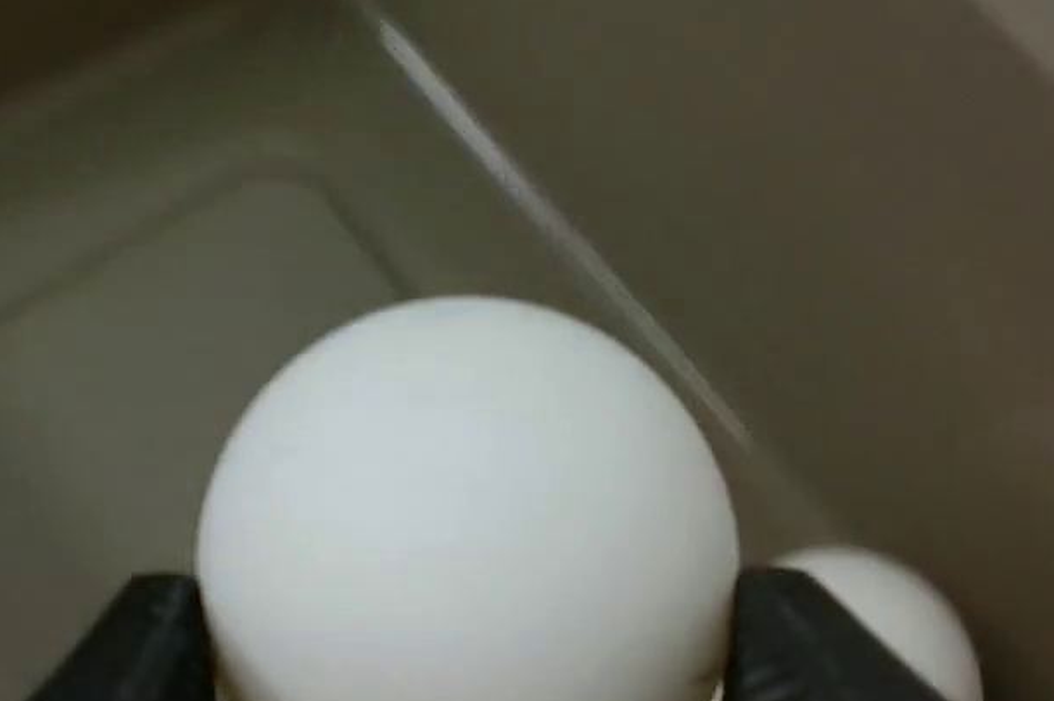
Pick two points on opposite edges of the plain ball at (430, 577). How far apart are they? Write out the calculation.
True size ~ 3.9 cm
Edge pixels: (213, 632), (728, 504)
Size in the image = sqrt((728 - 213)**2 + (632 - 504)**2) = 531 px
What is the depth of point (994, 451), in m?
0.230
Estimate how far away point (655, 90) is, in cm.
25.0
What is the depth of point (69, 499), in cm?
23.4
